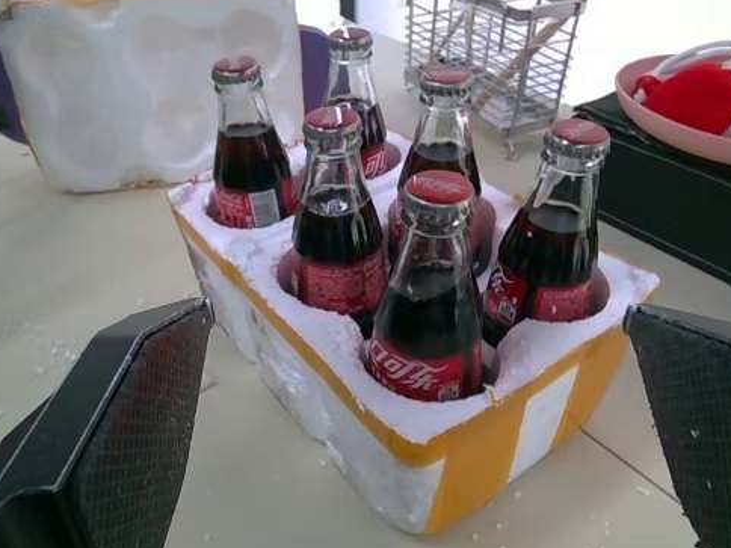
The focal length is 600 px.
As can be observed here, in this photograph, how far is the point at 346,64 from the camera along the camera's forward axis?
1.222 feet

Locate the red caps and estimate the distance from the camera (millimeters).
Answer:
(440, 187), 231 millimeters

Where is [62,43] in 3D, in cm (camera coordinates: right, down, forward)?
(-24.5, -18.7, 47.1)

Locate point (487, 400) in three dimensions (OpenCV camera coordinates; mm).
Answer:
(51, 53, 251)

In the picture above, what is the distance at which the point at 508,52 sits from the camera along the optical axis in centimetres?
61.4

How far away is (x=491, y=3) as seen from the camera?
0.587m

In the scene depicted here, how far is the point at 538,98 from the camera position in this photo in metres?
0.665

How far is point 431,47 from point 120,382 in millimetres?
689

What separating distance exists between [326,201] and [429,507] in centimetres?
15.3

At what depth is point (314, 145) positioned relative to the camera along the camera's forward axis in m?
0.275

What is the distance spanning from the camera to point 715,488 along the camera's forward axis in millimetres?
78

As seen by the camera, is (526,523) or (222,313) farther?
(222,313)

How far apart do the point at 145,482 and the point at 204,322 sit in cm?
2.8

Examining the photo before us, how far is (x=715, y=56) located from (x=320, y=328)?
44.5 cm

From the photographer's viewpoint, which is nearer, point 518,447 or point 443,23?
point 518,447

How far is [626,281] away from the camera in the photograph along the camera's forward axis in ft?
1.018

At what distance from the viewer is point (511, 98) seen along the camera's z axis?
64.7 centimetres

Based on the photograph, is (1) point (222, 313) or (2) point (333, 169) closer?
(2) point (333, 169)
